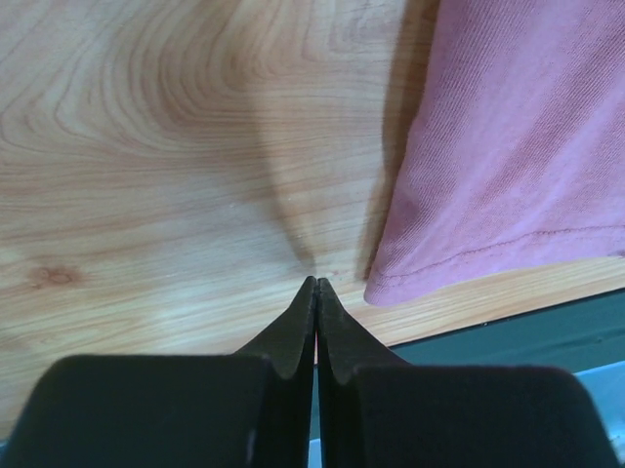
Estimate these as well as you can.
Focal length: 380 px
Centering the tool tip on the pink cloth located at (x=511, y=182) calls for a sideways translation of 6.6 cm to the right.
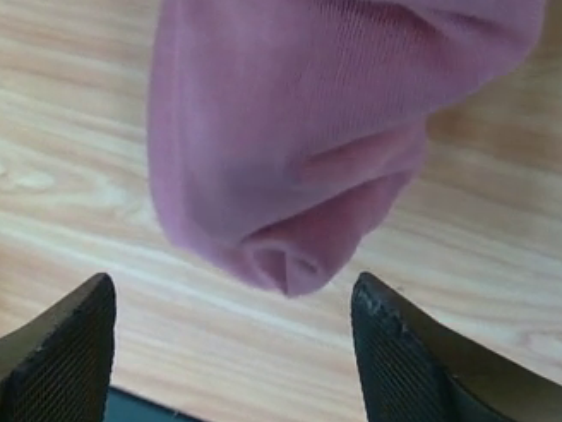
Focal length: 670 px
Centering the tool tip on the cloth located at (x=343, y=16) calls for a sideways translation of 1.9 cm to the right.
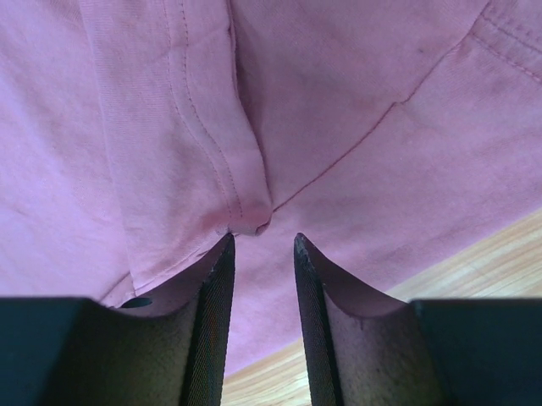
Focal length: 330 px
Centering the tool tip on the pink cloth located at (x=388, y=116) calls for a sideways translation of 4.6 cm to the right.
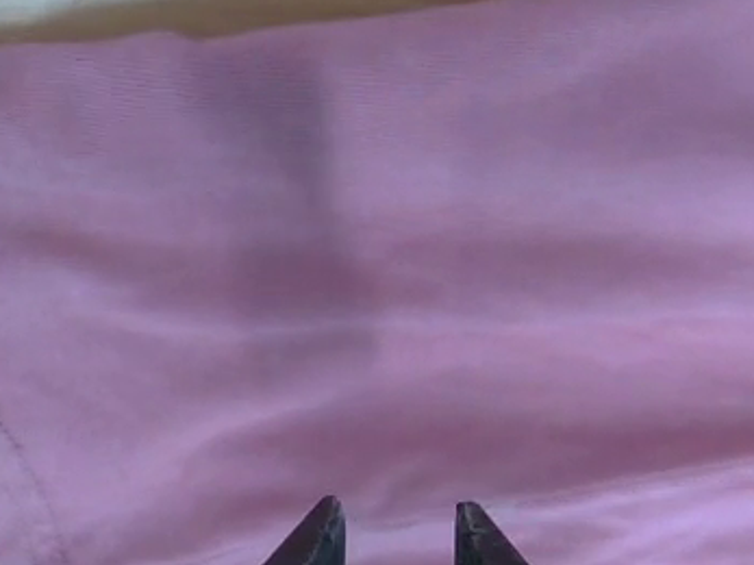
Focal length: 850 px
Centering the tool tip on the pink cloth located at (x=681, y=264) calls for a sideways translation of 5.4 cm to the right.
